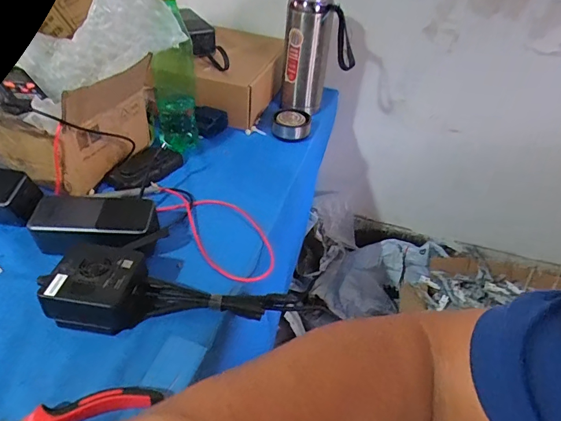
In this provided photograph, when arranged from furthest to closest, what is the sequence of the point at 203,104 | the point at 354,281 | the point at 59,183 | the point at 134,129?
the point at 354,281, the point at 203,104, the point at 134,129, the point at 59,183

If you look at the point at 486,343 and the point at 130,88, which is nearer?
the point at 486,343

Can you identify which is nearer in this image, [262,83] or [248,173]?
[248,173]

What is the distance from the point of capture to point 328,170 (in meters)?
1.128

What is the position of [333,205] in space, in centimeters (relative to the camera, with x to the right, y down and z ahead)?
(13.2, -1.2, 100.3)

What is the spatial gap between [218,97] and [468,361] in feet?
1.873

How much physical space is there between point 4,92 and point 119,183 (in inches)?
7.27

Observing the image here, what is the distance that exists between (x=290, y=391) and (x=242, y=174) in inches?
18.56

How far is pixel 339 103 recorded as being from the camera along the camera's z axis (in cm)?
93.1

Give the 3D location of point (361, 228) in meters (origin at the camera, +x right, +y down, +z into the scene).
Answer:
(0.215, 0.047, 1.081)

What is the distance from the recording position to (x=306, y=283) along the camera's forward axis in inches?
39.35

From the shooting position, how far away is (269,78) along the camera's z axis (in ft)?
2.464

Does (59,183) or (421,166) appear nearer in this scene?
(59,183)

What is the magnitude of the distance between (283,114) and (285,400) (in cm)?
58.5

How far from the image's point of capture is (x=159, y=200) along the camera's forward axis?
56.2 cm

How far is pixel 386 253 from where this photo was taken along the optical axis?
1.023 metres

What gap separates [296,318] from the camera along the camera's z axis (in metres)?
1.012

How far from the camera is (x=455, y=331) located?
0.819 feet

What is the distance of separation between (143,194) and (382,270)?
2.276 ft

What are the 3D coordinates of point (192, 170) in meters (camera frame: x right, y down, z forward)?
(-0.136, -0.062, 0.635)

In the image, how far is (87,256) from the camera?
41.7cm

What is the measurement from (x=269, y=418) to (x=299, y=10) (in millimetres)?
655

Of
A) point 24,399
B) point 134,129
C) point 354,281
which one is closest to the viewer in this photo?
point 24,399
